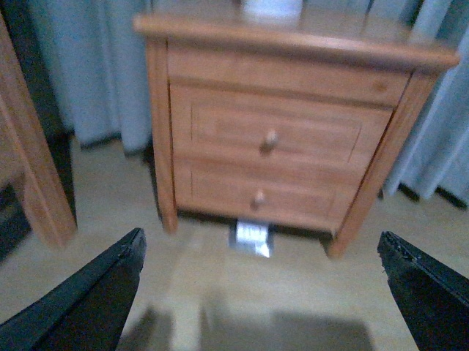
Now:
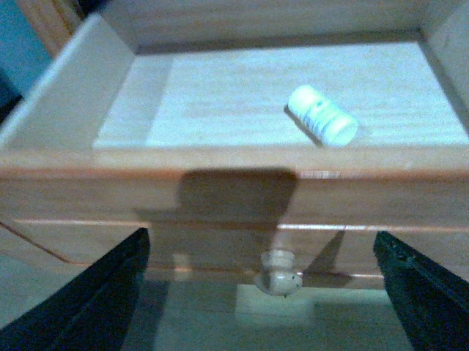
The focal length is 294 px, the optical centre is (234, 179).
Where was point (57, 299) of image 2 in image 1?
on the gripper
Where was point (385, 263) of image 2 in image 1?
on the gripper
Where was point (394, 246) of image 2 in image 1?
on the gripper
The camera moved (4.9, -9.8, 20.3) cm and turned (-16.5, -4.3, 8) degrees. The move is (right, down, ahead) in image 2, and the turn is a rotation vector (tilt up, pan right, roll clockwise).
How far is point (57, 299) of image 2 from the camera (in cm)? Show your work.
In image 1: it moves with the camera, so can't triangulate
Estimated depth ~ 6.7 cm
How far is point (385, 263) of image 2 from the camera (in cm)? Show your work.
In image 1: it moves with the camera, so can't triangulate
Estimated depth ~ 9.4 cm
